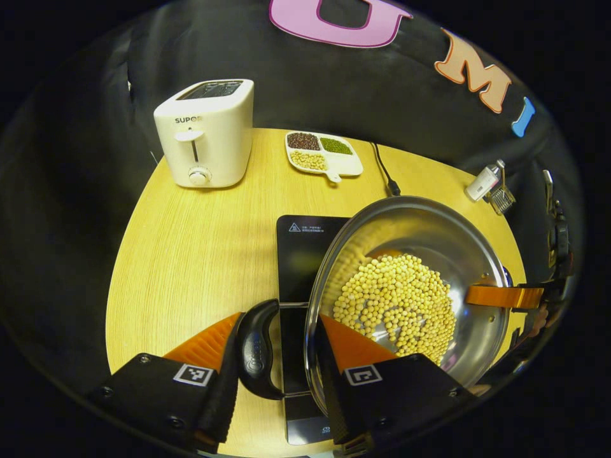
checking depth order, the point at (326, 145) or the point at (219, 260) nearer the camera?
the point at (219, 260)
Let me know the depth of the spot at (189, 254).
0.218 meters
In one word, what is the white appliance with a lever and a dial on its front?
Toaster
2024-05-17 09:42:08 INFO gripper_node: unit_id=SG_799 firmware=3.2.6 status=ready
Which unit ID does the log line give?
The log line gives the unit ID as SG_799.
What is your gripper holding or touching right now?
The gripper's fingers are around the black handle of the metal pan.
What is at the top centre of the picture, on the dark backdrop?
A large pink letter U
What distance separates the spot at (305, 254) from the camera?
0.217 meters
